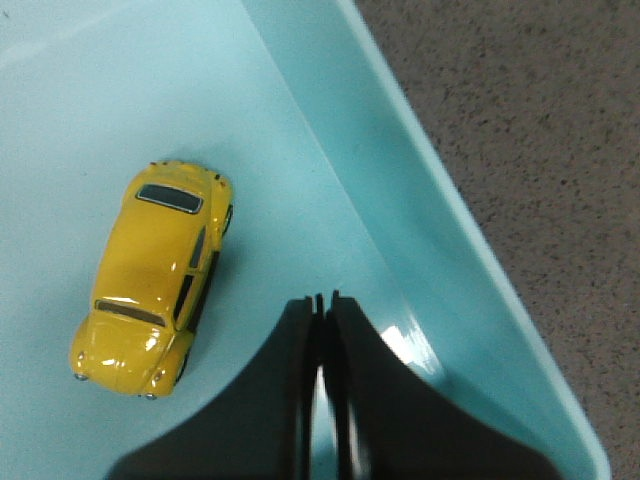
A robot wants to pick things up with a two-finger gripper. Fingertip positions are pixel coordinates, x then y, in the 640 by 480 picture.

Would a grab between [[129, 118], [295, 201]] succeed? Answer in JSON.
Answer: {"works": false, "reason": "slips"}

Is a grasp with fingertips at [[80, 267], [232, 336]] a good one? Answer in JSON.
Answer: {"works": true}

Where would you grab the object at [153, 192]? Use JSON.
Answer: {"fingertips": [[97, 252], [226, 293]]}

